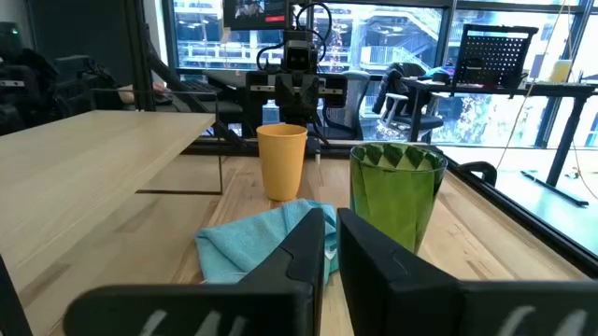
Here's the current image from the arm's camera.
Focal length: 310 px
(1) Which way should a wrist camera swing, left or right, to re-center its view from the green tumbler to the orange cup?
Solution: left
(2) To get the orange cup sliding toward the green tumbler, which side of it do I hit, left or right, camera view?
Solution: left
